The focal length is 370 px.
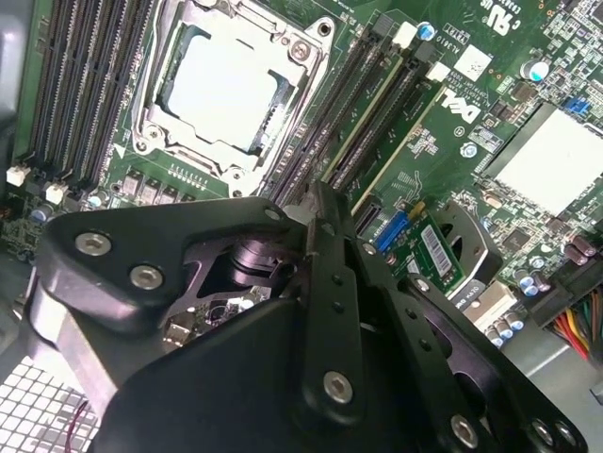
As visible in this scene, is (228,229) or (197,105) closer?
(228,229)

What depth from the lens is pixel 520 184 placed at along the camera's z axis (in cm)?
19.0

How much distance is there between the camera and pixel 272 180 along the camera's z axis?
20.3 cm

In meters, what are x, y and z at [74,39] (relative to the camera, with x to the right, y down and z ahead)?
(-0.104, -0.085, 0.170)

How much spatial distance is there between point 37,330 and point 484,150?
197 mm

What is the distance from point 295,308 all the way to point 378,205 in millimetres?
123

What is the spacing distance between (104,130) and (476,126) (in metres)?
0.190

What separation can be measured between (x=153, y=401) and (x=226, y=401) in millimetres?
11

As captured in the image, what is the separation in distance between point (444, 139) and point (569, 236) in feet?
0.326

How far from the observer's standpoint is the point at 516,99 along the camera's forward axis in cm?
17.7

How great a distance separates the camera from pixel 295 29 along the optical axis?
0.533 feet

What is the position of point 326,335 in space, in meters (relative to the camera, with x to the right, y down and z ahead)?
(0.005, 0.023, 0.076)

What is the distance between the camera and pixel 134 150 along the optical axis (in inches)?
7.82

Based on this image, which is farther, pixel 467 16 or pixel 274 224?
pixel 467 16

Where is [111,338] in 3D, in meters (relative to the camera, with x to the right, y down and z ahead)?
(-0.034, 0.021, 0.067)

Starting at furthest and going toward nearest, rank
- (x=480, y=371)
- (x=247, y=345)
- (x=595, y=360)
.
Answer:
(x=595, y=360) > (x=480, y=371) > (x=247, y=345)

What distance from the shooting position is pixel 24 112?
0.189 meters

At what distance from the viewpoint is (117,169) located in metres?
0.205

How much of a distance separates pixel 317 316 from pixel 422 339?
0.091 ft

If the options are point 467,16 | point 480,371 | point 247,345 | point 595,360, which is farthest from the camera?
point 595,360

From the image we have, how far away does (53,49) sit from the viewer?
0.566 feet

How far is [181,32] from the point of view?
16.4 centimetres

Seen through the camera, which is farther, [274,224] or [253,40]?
[253,40]
